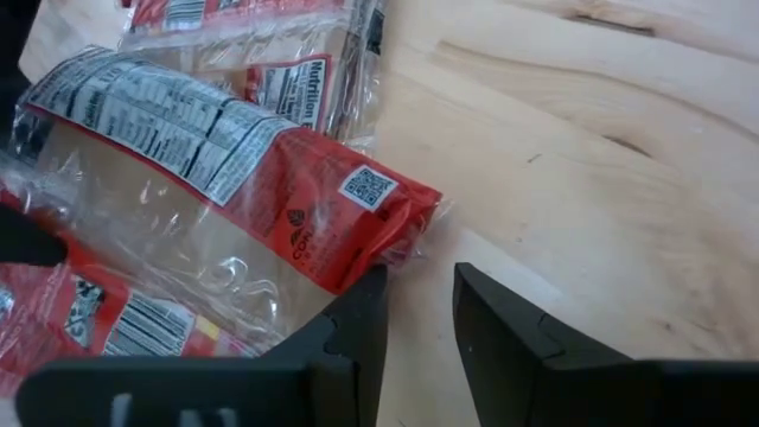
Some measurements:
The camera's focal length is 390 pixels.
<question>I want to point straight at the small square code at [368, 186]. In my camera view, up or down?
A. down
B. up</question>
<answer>B.</answer>
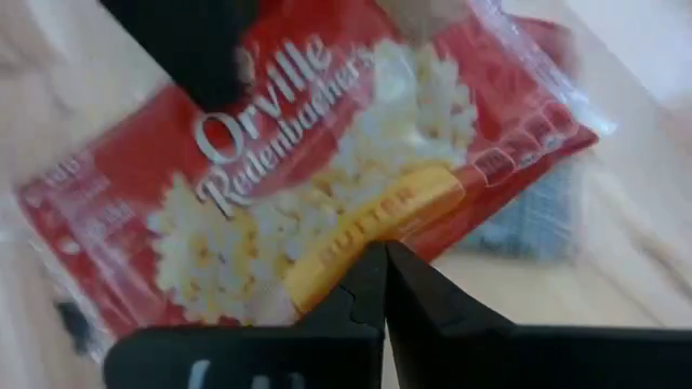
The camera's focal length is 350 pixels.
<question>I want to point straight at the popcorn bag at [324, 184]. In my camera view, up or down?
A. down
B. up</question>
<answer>B.</answer>
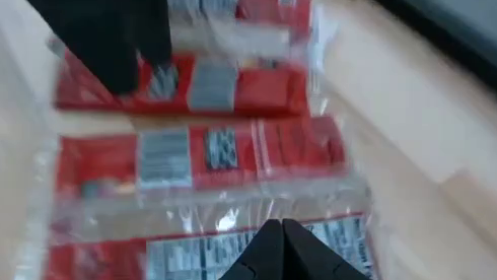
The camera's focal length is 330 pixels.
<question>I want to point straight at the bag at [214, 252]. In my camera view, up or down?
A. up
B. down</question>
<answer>B.</answer>
